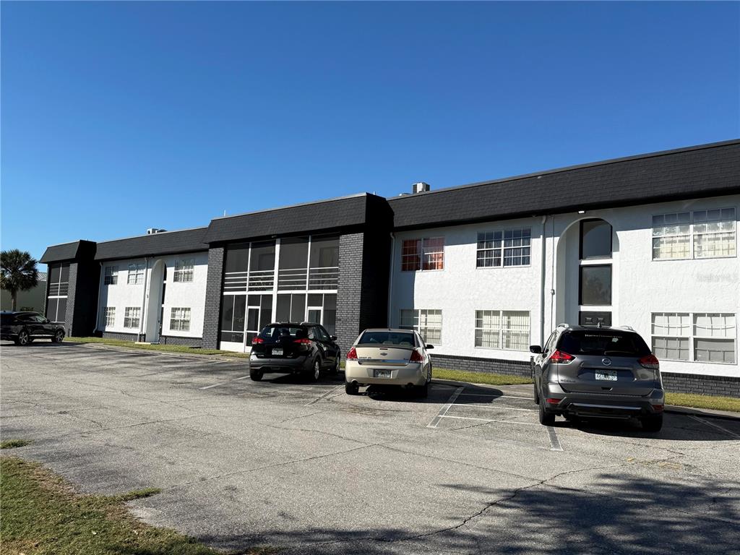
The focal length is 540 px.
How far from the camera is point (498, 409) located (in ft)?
36.5

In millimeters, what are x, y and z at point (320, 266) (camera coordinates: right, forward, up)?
(-2412, 26156, 546)

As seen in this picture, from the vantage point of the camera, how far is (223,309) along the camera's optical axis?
93.2 ft

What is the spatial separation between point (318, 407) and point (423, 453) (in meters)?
4.21

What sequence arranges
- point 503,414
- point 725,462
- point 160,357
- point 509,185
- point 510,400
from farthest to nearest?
point 160,357 → point 509,185 → point 510,400 → point 503,414 → point 725,462

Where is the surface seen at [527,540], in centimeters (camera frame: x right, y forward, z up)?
(125, 425, -208)

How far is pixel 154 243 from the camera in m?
34.1

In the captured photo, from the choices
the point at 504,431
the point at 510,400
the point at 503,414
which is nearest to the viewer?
the point at 504,431

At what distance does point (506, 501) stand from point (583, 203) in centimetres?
1395

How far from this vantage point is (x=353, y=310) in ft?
71.6

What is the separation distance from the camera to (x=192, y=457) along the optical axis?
6.67 metres

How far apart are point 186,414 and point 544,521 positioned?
7.03 meters

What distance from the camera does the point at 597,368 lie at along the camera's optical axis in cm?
855

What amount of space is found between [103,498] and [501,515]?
366 centimetres

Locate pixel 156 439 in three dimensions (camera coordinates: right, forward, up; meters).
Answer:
(-3.04, 7.63, -2.31)

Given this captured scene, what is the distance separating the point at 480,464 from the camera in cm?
662

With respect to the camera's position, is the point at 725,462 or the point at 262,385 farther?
the point at 262,385

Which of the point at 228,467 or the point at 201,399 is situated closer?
the point at 228,467

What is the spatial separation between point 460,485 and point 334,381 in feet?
33.4

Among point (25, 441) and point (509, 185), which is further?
point (509, 185)

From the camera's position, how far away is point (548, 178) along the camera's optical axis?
18.1 metres

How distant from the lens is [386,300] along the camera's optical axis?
22.9m

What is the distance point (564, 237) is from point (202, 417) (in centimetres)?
1364
